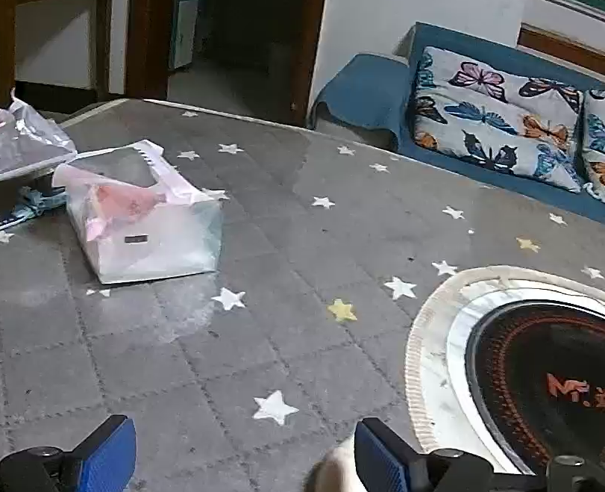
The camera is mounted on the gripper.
<question>Point to a round black induction hob, then give the depth in inches. Don't guess: give "can't see it" if it isn't shown.</question>
<answer>562,381, 14.1 inches</answer>
<question>Point to the grey star-patterned table cover. Don't guess: give "can't see it" if it isn't shown.</question>
<answer>93,351</answer>
